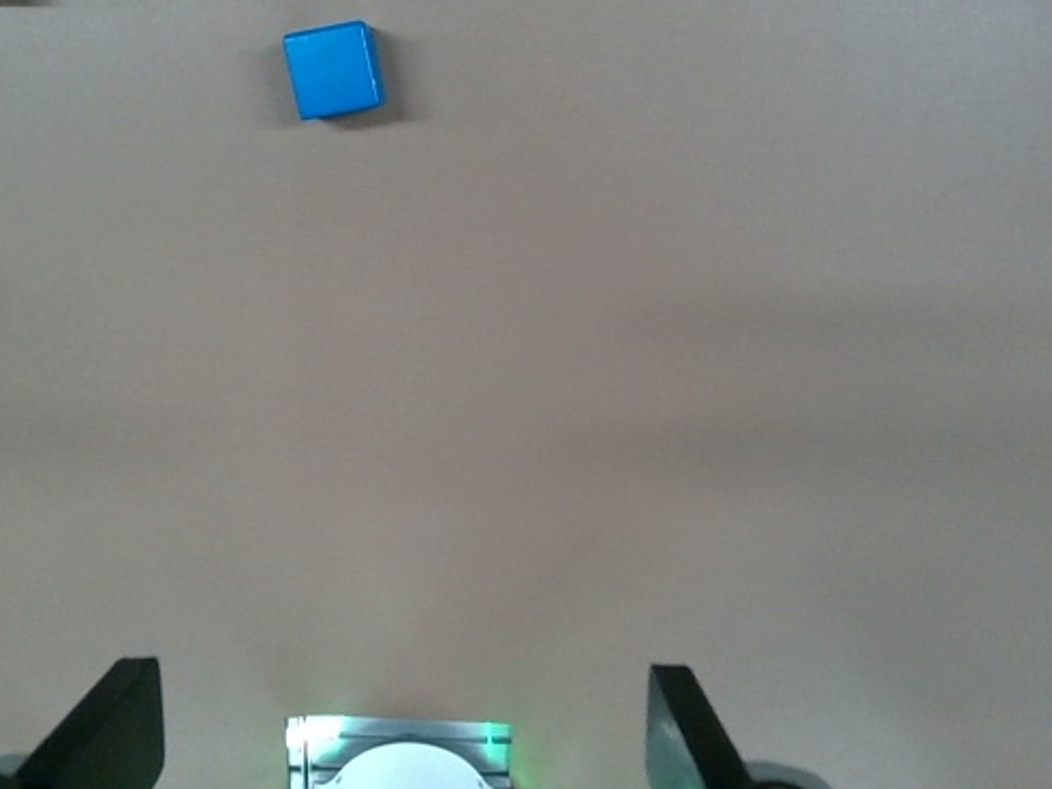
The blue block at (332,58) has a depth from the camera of 19 in.
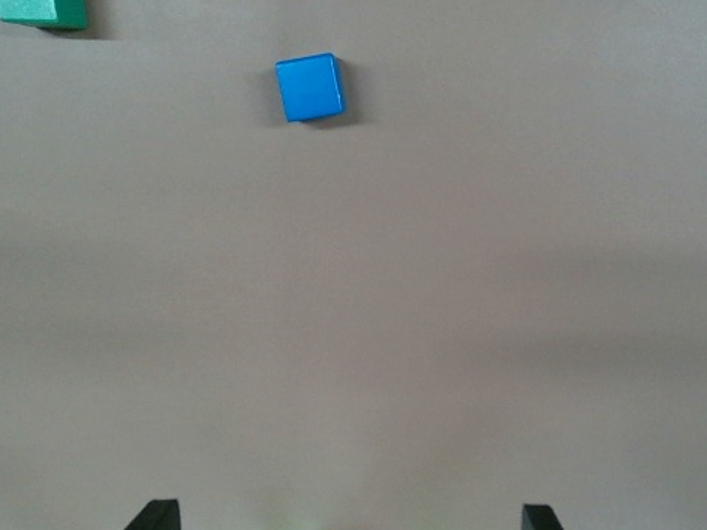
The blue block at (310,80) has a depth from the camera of 19 in.
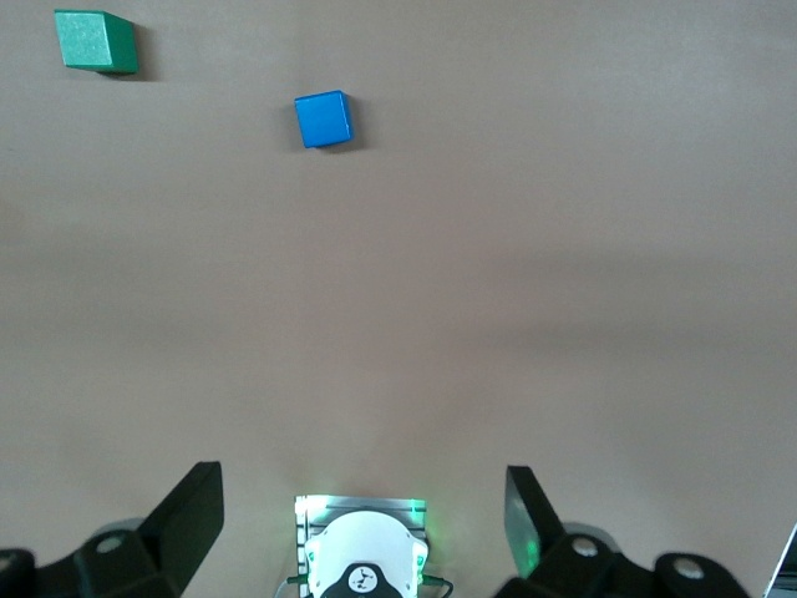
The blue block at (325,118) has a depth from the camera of 19 in.
